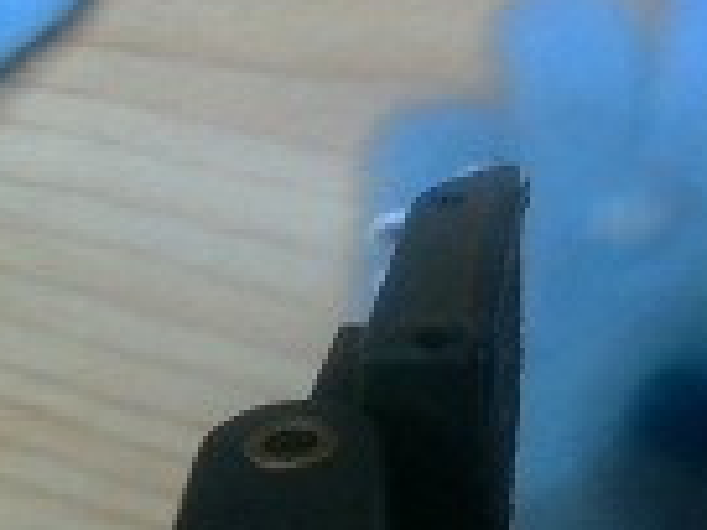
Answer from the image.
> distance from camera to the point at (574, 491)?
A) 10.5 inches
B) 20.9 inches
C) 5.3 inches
C
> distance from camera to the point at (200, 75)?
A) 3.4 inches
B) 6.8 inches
B
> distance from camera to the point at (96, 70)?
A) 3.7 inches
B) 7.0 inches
B
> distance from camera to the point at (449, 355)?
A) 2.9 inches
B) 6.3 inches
A
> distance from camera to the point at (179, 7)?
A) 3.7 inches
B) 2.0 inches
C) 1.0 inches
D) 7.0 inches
D
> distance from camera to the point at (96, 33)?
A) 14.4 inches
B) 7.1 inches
B
